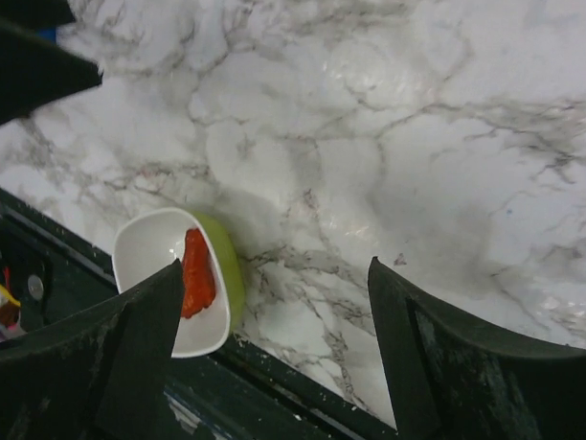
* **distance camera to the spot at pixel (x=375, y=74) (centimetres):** 22
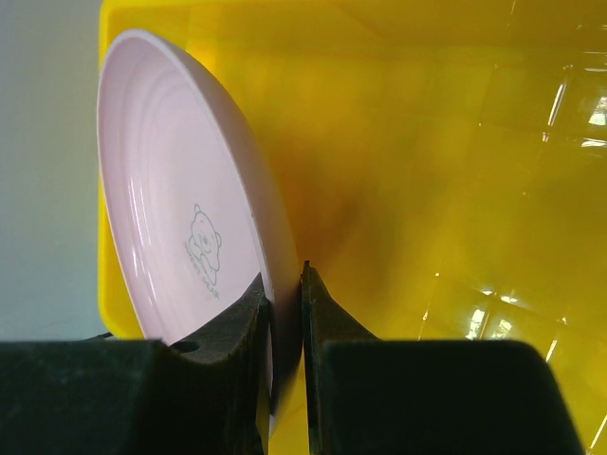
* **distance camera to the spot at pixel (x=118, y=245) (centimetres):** 26
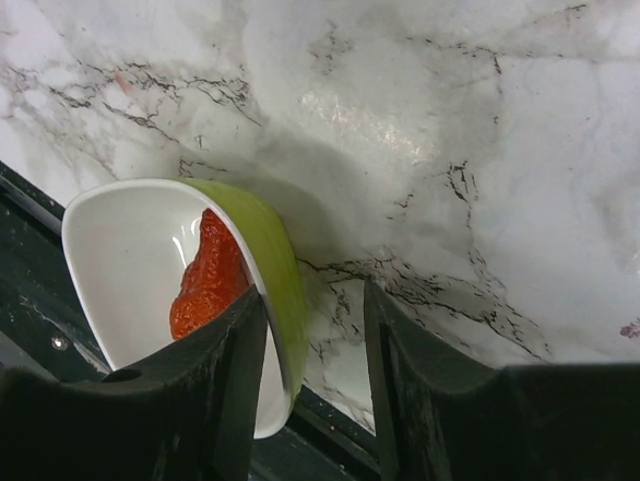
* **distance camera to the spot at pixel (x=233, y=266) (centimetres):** 17
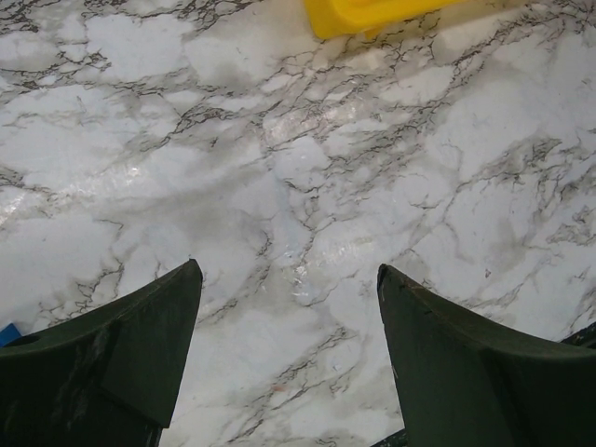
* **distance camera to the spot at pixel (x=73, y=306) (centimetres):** 24
